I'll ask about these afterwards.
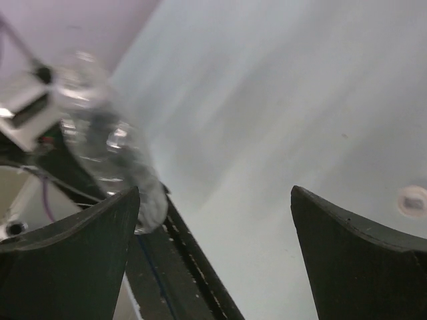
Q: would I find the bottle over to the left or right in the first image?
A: left
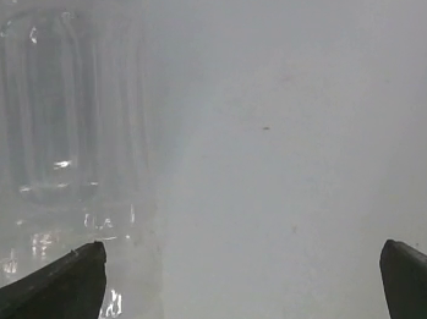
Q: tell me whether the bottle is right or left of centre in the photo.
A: left
